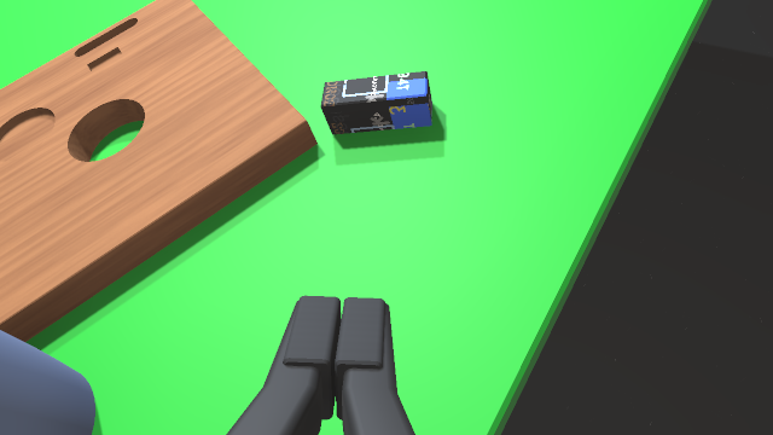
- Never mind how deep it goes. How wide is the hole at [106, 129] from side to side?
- about 4.7 centimeters
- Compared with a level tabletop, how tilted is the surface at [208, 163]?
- about 0°
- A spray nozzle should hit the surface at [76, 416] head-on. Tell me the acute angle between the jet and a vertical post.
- about 85°
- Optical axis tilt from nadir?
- about 34°
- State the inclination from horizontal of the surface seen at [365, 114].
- about 90°
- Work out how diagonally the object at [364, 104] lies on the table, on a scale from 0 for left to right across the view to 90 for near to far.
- about 3°
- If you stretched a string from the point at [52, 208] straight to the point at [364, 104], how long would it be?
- about 17.1 centimeters
